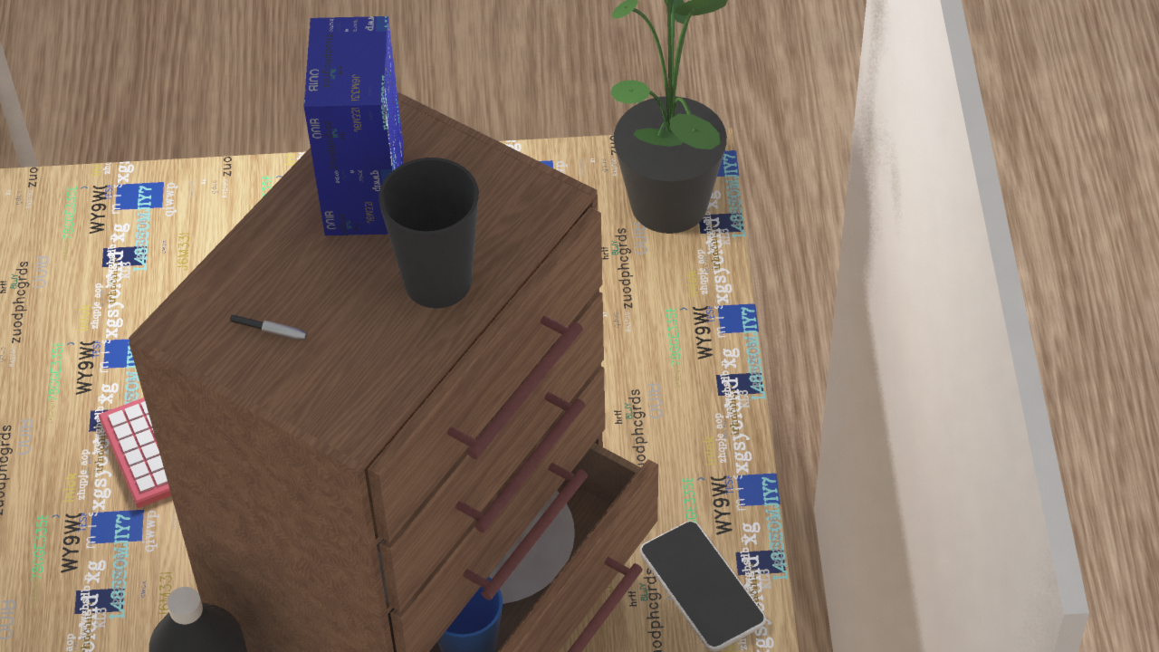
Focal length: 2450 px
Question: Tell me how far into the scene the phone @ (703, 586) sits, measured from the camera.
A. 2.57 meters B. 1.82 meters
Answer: A

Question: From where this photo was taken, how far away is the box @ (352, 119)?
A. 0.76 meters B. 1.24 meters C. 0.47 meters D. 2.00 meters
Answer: D

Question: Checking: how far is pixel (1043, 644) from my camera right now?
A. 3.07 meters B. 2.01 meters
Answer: B

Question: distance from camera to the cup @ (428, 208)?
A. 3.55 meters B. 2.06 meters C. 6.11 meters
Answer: B

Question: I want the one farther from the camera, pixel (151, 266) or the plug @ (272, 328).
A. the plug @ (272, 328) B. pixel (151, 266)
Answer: B

